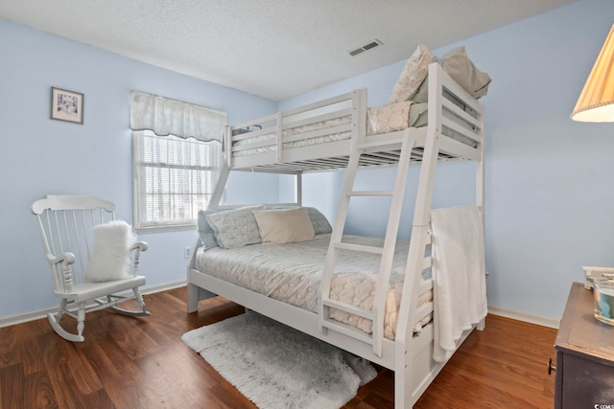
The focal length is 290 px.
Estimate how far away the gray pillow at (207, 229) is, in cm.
271.5
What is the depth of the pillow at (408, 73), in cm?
160.3
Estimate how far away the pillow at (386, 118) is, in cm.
163.5
